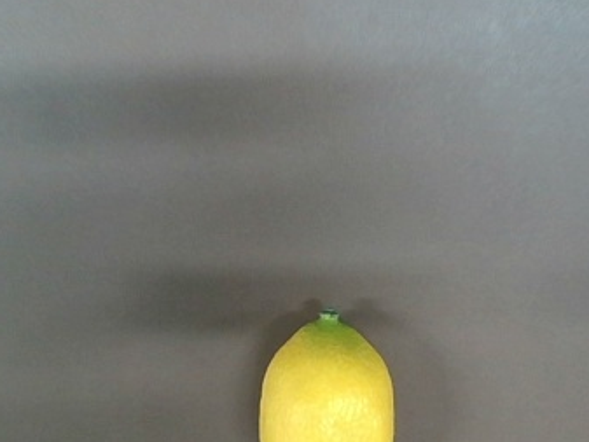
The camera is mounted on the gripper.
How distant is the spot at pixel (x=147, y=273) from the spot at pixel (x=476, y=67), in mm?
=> Around 181 mm.
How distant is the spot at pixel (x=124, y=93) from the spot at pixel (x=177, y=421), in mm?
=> Around 166 mm.
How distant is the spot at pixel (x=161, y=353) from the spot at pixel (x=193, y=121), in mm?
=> Around 118 mm.
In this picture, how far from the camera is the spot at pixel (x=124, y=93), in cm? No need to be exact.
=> Somewhere near 31 cm.
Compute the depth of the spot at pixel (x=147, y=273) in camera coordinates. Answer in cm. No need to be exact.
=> Around 33 cm.
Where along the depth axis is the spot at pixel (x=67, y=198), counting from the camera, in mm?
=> Somewhere near 330 mm.
